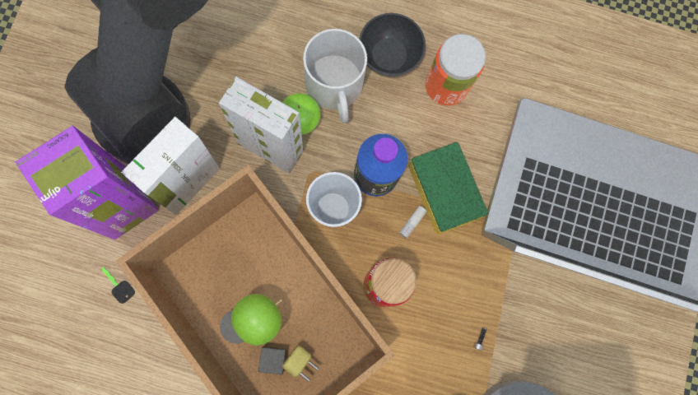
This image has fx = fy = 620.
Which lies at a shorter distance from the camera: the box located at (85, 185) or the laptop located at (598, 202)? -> the box
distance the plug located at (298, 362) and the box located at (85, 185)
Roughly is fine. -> around 35 cm
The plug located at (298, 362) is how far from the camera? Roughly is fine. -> around 82 cm
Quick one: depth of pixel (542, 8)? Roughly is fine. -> around 99 cm
